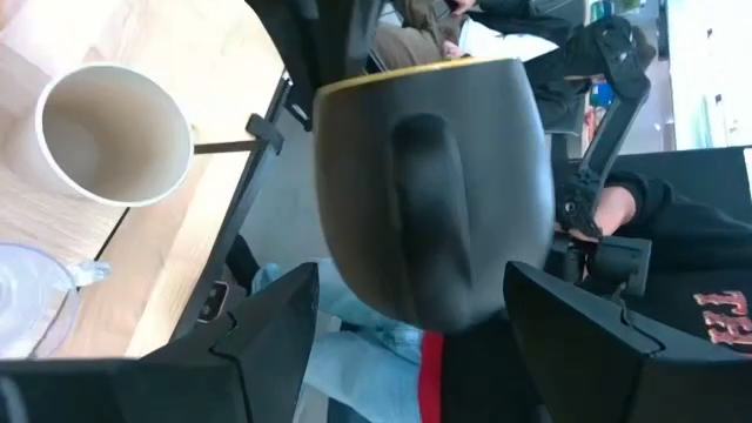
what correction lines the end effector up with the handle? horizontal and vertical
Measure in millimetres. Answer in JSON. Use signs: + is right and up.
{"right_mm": 7, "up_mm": 13}
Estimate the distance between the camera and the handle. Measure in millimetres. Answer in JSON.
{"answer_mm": 127}
